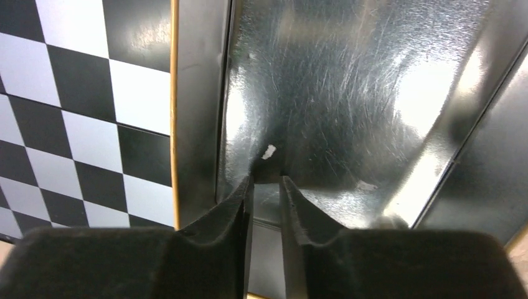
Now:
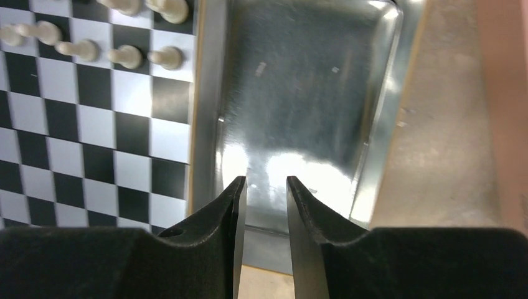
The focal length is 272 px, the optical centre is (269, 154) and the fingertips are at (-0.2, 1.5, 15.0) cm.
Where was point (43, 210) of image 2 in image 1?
out of view
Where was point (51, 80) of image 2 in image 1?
out of view
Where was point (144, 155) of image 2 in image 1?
[107, 120]
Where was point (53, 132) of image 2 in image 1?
out of view
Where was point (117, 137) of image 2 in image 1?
[61, 90]
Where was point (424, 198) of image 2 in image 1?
out of view
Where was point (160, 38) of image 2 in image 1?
out of view
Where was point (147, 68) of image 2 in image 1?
out of view
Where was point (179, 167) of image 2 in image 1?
[158, 140]
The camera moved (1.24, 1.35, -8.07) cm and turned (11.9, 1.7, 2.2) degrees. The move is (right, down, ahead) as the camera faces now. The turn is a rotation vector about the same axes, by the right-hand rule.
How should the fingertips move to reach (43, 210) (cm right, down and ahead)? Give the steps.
Match in image 1: out of view, so can't triangulate
Estimated depth ~ 25.3 cm
Right of the camera ~ -21.4 cm
Down from the camera ~ 5.4 cm
From the fingertips = (right, down, depth) - fingertips = (-21.4, 5.4, 25.3) - (-0.2, 1.5, 15.0) = (-21.2, 3.9, 10.3) cm
Would closing now pinch that exact spot? no
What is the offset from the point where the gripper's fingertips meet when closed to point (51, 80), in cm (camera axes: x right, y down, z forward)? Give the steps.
Match in image 1: out of view, so can't triangulate
Estimated depth ~ 21.1 cm
Right of the camera ~ -17.2 cm
Down from the camera ~ -5.8 cm
From the fingertips = (right, down, depth) - fingertips = (-17.2, -5.8, 21.1) - (-0.2, 1.5, 15.0) = (-17.0, -7.3, 6.1) cm
Would closing now pinch that exact spot? no
